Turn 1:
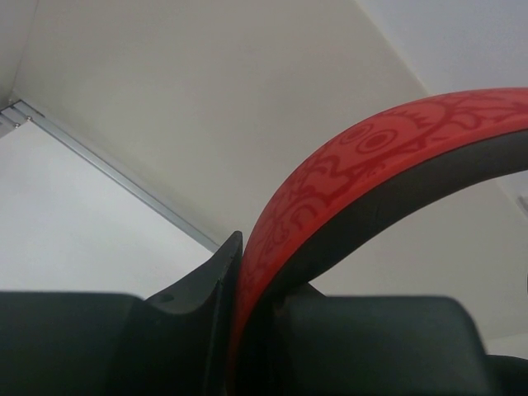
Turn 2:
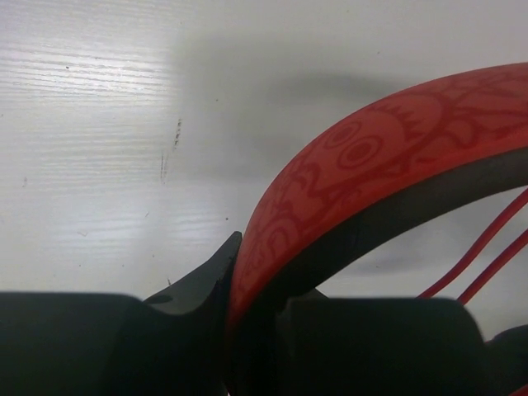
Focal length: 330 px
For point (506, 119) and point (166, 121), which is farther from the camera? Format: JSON {"result": "point (166, 121)"}
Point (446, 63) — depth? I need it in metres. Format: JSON {"result_m": 0.263}
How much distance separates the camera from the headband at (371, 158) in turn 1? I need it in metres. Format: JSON {"result_m": 0.068}
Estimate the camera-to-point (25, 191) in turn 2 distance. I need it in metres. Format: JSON {"result_m": 0.229}
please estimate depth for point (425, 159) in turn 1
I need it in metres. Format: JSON {"result_m": 0.062}
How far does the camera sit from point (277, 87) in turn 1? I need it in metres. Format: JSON {"result_m": 0.498}
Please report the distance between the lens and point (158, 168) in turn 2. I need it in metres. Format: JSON {"result_m": 0.244}
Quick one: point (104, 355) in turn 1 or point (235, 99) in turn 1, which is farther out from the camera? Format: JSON {"result": "point (235, 99) in turn 1"}
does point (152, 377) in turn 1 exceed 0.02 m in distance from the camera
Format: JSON {"result": true}
